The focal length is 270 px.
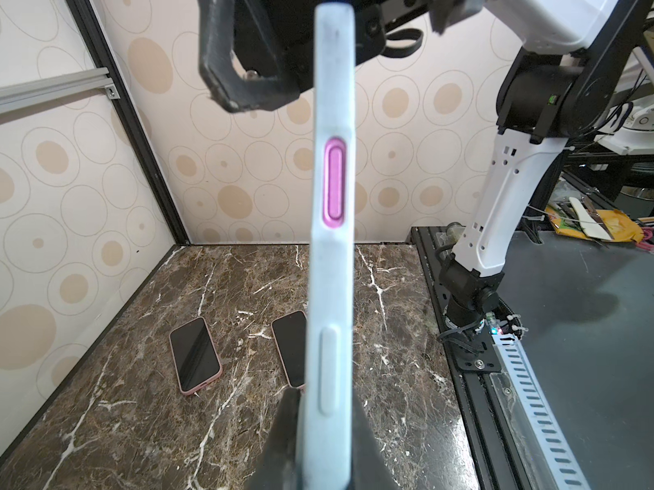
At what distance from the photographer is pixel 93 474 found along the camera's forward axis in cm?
39.3

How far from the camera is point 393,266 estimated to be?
0.68 metres

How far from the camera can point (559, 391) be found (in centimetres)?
43.8

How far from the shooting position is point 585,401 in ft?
1.39

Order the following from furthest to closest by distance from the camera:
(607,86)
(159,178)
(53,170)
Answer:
(159,178)
(53,170)
(607,86)

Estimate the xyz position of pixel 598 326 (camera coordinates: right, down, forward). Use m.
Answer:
(0.499, 0.140, 0.520)

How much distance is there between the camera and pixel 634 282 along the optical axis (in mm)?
591

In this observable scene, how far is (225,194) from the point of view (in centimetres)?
79.7

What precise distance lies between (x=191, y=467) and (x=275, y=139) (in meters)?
0.64

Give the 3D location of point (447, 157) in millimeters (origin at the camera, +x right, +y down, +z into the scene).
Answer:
(298, -202, 690)

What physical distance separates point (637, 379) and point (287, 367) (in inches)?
21.98

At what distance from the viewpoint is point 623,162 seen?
1.00 m

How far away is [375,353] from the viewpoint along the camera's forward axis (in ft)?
1.68

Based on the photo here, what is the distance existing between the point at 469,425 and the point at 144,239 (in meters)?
0.84

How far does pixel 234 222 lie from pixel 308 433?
84.7 cm

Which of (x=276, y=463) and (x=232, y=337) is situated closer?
(x=276, y=463)

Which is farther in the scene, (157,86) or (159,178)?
(159,178)

